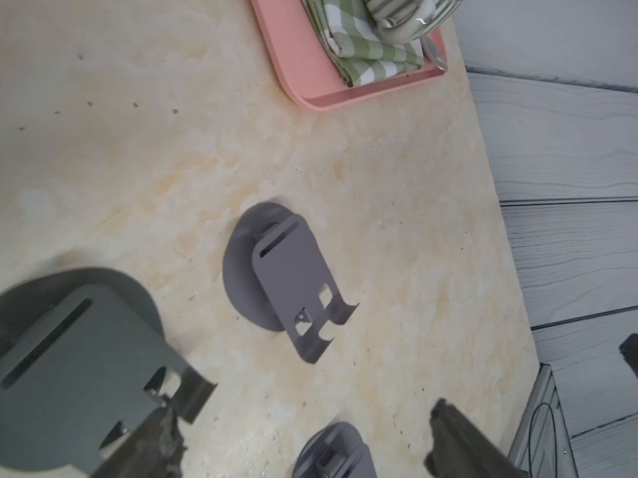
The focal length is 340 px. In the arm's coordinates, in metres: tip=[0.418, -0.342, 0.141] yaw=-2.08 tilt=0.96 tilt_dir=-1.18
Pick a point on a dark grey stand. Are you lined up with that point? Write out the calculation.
Dark grey stand: pixel (58, 365)
Where the gripper would land, going straight down: (154, 368)
Error right in the picture ≈ -0.041 m
Error up in the picture ≈ 0.005 m
Picture right, in the arm's axes = (cos(yaw), sin(yaw)) = (cos(-2.08), sin(-2.08)) = (-0.487, -0.873)
Picture up, in the arm's axes = (-sin(yaw), cos(yaw)) = (0.873, -0.487)
Move = error right × picture right + error up × picture up = -0.041 × (-0.487, -0.873) + 0.005 × (0.873, -0.487) = (0.024, 0.033) m
Goal = tip + move = (0.418, -0.342) + (0.024, 0.033) = (0.442, -0.309) m
Distance to move = √(0.024² + 0.033²) = 0.041 m
Lined up (within 0.02 m)? 0.041 ≥ 0.02, so no
